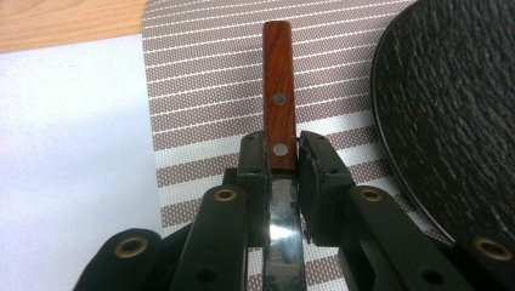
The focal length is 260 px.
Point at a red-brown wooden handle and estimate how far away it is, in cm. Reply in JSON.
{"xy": [277, 73], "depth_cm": 11.9}
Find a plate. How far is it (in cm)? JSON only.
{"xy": [448, 121], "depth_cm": 16.0}
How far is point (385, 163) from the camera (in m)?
0.161
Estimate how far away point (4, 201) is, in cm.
14.6
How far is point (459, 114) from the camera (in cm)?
16.3
